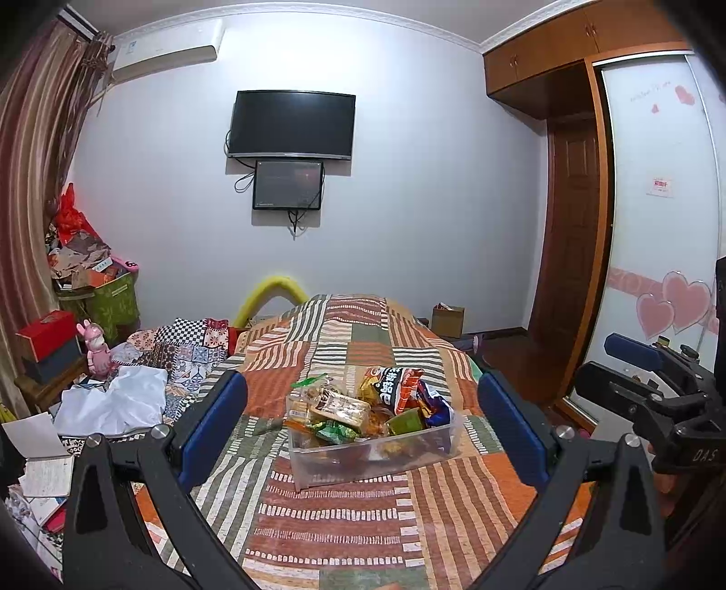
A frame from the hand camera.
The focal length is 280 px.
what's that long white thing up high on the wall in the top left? it's a wall-mounted air conditioner.
Which of the brown packet at x=340, y=406 and the spot at pixel x=537, y=207 is at the front, depth-wise? the brown packet at x=340, y=406
How far off is the spot at pixel x=517, y=498 from the brown packet at x=340, y=406? 0.29 metres
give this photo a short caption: gripper over a snack bin on a bed
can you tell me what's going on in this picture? a gripper reaches over a bed with a patterned cover, where a clear plastic bin full of packaged snacks sits, in a bedroom with screens on the wall and a sliding-door wardrobe.
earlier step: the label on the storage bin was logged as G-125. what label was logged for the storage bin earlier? G-125
